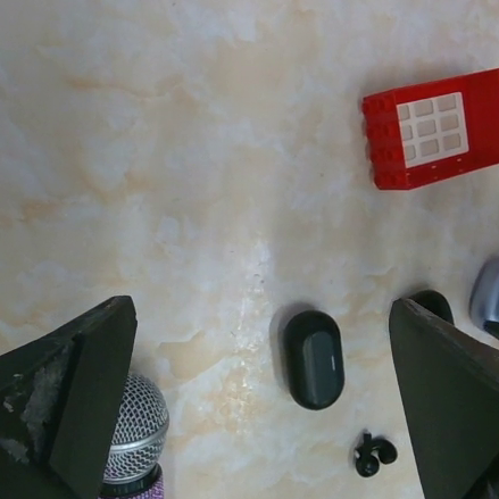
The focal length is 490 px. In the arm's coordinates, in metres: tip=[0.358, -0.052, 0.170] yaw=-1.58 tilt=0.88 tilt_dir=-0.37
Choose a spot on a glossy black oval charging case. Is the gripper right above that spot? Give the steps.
Glossy black oval charging case: pixel (312, 333)
Going straight down, the gripper lands at: (157, 264)
Offset right in the image ~ 0.093 m
Offset up in the image ~ -0.045 m
Image right, in the arm's axes = (cos(yaw), sin(yaw)) = (cos(-1.58), sin(-1.58)) = (-0.009, -1.000)
Image up, in the arm's axes = (-sin(yaw), cos(yaw)) = (1.000, -0.009)
Move = offset right * image right + offset up * image up = 0.093 * (-0.009, -1.000) + (-0.045) * (1.000, -0.009) = (-0.046, -0.093) m
Goal = tip + move = (0.358, -0.052) + (-0.046, -0.093) = (0.312, -0.145) m
Length of the move = sqrt((-0.046)**2 + (-0.093)**2) = 0.104 m
Lined up (within 0.02 m)? 0.104 >= 0.02, so no
